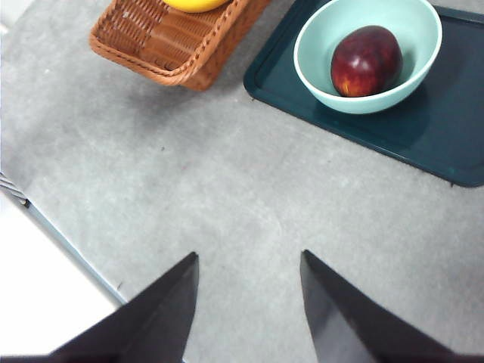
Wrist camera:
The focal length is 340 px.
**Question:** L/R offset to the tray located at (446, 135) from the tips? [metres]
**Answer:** 0.171 metres right.

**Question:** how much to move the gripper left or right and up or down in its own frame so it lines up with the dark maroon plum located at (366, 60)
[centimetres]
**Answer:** 9.9 centimetres right; 6.2 centimetres up.

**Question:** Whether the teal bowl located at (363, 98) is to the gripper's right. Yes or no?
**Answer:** Yes.

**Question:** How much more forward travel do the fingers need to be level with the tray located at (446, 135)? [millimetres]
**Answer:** 185 millimetres.

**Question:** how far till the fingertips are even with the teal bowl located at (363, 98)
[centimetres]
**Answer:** 17.4 centimetres.

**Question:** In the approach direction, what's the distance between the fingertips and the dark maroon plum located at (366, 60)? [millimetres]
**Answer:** 200 millimetres.

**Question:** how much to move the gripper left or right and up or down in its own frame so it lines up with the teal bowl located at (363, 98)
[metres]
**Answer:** 0.091 metres right; 0.034 metres up.

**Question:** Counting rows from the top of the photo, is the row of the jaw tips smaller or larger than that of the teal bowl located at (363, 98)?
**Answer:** Larger.

